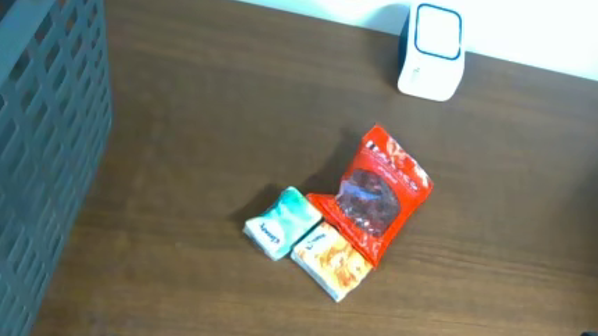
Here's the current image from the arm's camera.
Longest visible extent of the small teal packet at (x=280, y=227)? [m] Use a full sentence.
The longest visible dimension of the small teal packet at (x=280, y=227) is 0.073 m.
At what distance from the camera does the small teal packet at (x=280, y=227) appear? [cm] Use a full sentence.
In this image, the depth of the small teal packet at (x=280, y=227) is roughly 48.7 cm.
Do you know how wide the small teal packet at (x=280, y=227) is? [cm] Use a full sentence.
To grasp the small teal packet at (x=280, y=227), the gripper must open about 4.7 cm.
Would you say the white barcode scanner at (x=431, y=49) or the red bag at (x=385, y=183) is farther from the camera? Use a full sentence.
Between the white barcode scanner at (x=431, y=49) and the red bag at (x=385, y=183), the greater distance from the camera belongs to the white barcode scanner.
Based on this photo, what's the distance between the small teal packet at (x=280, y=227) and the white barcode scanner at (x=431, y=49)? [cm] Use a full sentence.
Going straight from the small teal packet at (x=280, y=227) to the white barcode scanner at (x=431, y=49) covers 35.5 cm.
